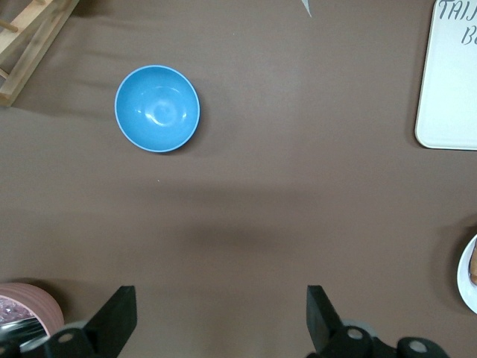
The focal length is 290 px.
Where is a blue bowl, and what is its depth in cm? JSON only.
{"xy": [156, 104], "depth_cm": 49.3}
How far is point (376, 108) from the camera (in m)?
0.510
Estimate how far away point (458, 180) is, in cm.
53.6
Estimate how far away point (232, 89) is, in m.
0.501
